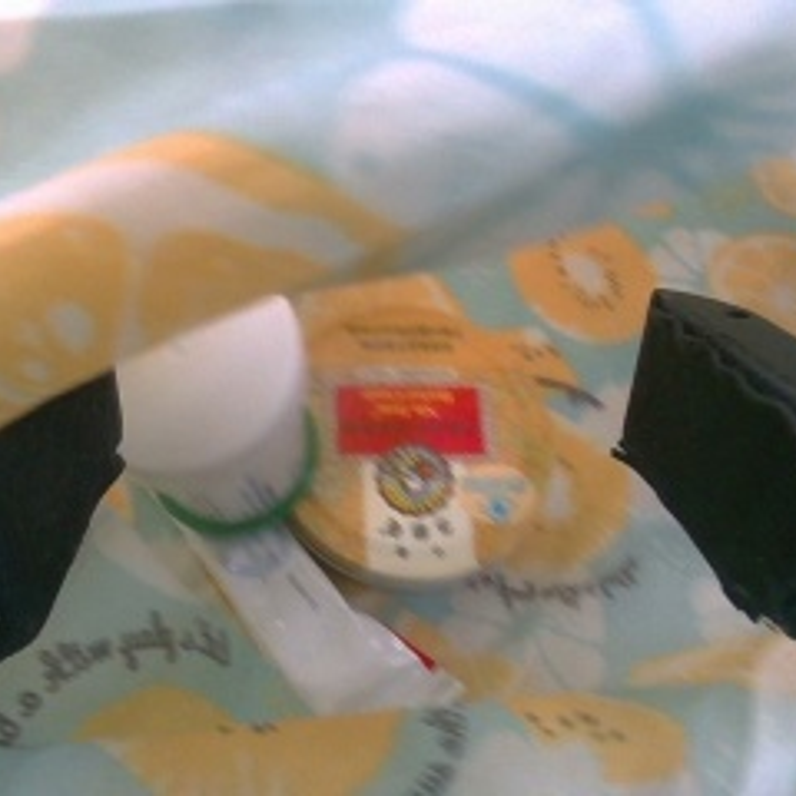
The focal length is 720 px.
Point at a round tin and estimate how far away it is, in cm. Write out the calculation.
Position in the image: (436, 439)
Endpoints: (413, 589), (435, 314)
Size in the image = sqrt((435 - 413)**2 + (589 - 314)**2) = 276 px
True size ~ 7.1 cm
Distance from the camera = focal length * true size / size in the image = 720 * 7.1 / 276 = 18.5 cm
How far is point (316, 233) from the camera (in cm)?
6.3
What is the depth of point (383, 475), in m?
0.172
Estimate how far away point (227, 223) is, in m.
0.061
